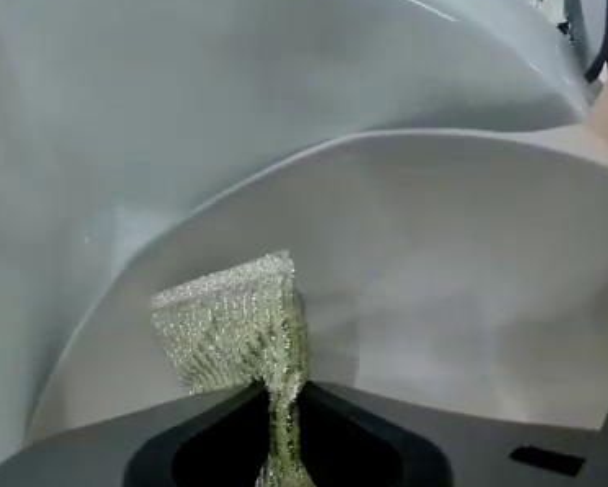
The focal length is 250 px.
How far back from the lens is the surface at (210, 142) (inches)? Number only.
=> 4.0
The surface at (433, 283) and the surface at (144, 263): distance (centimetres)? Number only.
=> 14.4
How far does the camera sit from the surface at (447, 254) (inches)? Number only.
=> 4.2
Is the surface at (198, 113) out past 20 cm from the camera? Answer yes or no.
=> no
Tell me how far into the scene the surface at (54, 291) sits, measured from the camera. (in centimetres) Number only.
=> 8.9
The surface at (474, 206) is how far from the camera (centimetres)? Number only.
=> 9.5
